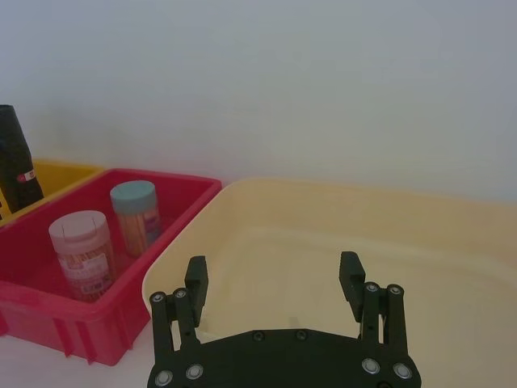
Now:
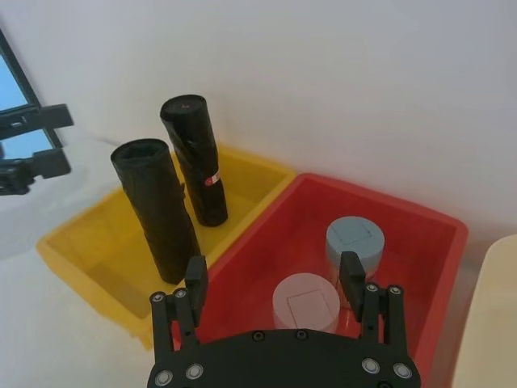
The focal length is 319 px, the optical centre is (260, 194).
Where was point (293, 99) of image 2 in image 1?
[94, 109]
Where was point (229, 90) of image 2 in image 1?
[43, 108]
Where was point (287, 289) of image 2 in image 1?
[65, 219]
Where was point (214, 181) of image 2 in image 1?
[28, 178]
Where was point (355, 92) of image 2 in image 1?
[134, 98]
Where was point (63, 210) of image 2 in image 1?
out of view
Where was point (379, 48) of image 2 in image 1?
[139, 64]
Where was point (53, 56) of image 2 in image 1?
out of view
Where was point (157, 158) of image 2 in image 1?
out of view
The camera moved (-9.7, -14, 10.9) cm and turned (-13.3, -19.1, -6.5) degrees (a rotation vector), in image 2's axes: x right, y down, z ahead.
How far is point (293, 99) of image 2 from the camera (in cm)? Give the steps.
In image 1: (94, 109)
Lens distortion: small
Corrected for the turn = (94, 109) rotated by (13.3, 19.1, 6.5) degrees = (218, 24)
Disparity in x = 218 − 293 = -75 px
Pixels from centre = 218 − 260 = -42 px
Depth = (focal length × move right − pixels from centre × move ahead) ÷ disparity = (319 × (-9.7) − (-42) × 10.9) ÷ (-75) = (-3094.3 − (-457.8)) ÷ (-75) = -2636.5 ÷ (-75) = 35.2 cm
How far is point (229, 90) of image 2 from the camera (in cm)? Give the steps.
In image 1: (43, 108)
Lens distortion: small
Corrected for the turn = (43, 108) rotated by (13.3, 19.1, 6.5) degrees = (175, 24)
Disparity in y = 24 − 90 = -66 px
Pixels from centre = 24 − 194 = -170 px
Depth = (focal length × move down − pixels from centre × move ahead) ÷ disparity = (319 × (-14) − (-170) × 10.9) ÷ (-66) = (-4466 − (-1853)) ÷ (-66) = -2613 ÷ (-66) = 39.6 cm
